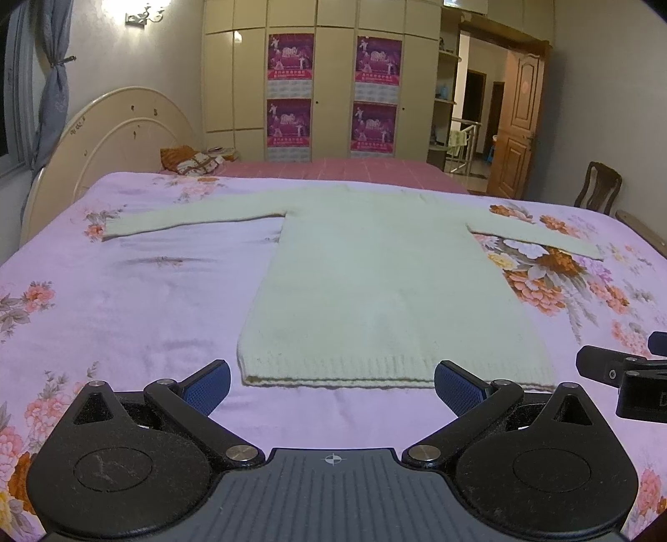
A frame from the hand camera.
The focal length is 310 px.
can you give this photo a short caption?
A pale green sweater lies spread out on a floral bed in front of a robot gripper.

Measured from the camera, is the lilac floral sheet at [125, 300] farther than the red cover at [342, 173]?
no

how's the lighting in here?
The room is lit indoors, with a wall lamp glowing at the upper left and fairly even light over the bed.

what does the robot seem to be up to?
probably folding a sweater

